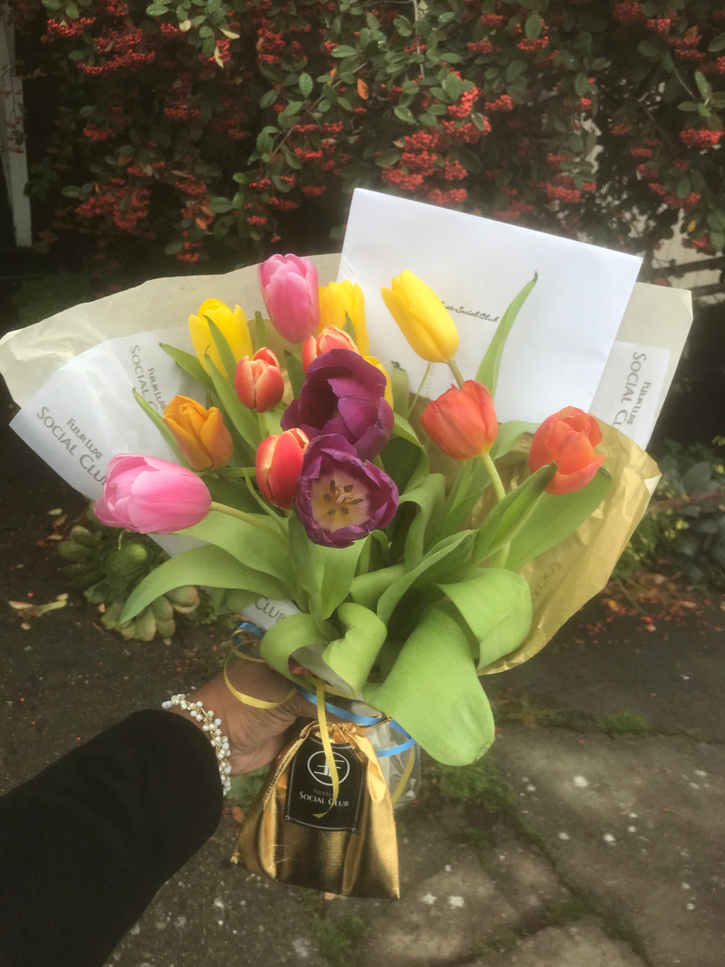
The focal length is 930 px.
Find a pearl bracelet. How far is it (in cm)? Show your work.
Position in the image: (210, 732)
Opposite edges: (184, 695), (230, 787)
Span in the image = √((230 - 184)² + (787 - 695)²) = 103 px
Actual span ≈ 6.9 cm
Depth = focal length · actual span / span in the image = 930 · 6.9 / 103 = 62.3 cm
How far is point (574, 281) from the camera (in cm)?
51.8
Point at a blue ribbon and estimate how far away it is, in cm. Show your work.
Position in the image: (338, 710)
Opposite edges: (294, 685), (377, 725)
Span in the image = √((377 - 294)² + (725 - 685)²) = 92 px
Actual span ≈ 5.7 cm
Depth = focal length · actual span / span in the image = 930 · 5.7 / 92 = 57.6 cm
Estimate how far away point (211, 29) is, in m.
0.888
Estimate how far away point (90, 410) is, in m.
0.526
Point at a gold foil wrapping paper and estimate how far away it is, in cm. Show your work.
Position in the image: (583, 545)
Opposite edges: (511, 667), (631, 441)
Span in the image = √((631 - 511)² + (667 - 441)²) = 256 px
Actual span ≈ 14.5 cm
Depth = focal length · actual span / span in the image = 930 · 14.5 / 256 = 52.7 cm
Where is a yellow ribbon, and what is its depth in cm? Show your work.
Position in the image: (325, 746)
Opposite edges: (318, 679), (329, 811)
Span in the image = √((329 - 318)² + (811 - 679)²) = 132 px
Actual span ≈ 7.8 cm
Depth = focal length · actual span / span in the image = 930 · 7.8 / 132 = 55.0 cm
